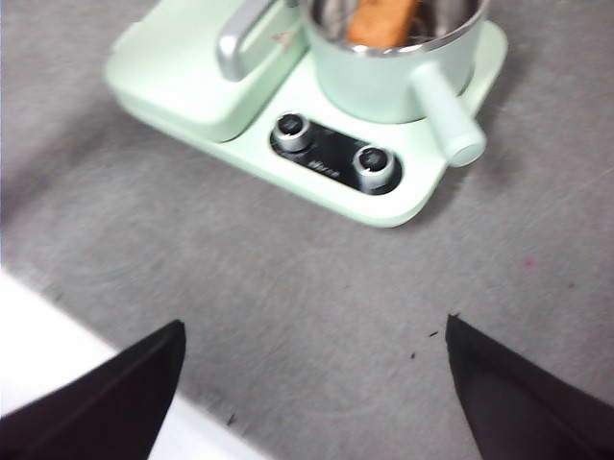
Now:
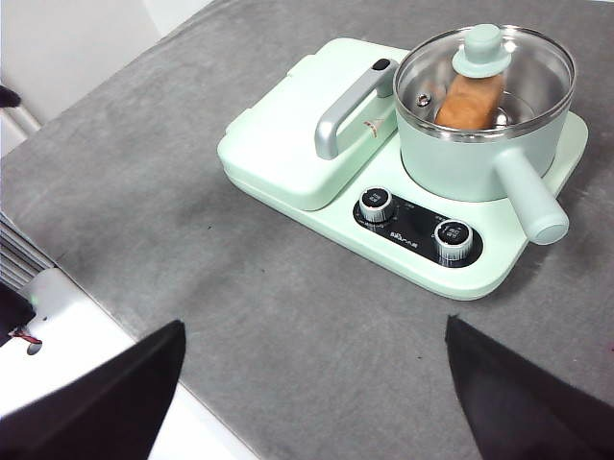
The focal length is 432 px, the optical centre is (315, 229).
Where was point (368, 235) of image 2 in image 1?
[287, 166]
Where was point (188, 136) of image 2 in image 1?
[72, 58]
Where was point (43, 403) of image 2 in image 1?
on the gripper
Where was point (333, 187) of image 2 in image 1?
[245, 114]
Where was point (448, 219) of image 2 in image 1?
[368, 144]
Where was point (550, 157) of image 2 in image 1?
[467, 72]
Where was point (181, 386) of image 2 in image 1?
[97, 342]
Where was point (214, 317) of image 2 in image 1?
[127, 266]
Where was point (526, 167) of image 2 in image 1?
[444, 84]
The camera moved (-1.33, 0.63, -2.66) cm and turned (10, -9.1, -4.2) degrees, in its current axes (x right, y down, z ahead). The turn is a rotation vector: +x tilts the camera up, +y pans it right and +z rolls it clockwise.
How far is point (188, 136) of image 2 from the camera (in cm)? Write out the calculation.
In image 1: (72, 58)
Lens distortion: small
With the camera's turn undone = (72, 58) rotated by (-10, 9.1, 4.2) degrees = (174, 136)
Disparity in x = 174 - 188 = -14 px
Pixels from centre = 174 - 315 = -141 px
Depth = (focal length · move right - pixels from centre · move ahead) / disparity = (432 · (-1.33) - (-141) · (-2.66)) / (-14) = (-574.56 - 375.06) / (-14) = -949.62 / (-14) = 67.8 cm
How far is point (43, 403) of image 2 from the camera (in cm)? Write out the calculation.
In image 1: it moves with the camera, so can't triangulate
Depth ≈ 7.9 cm
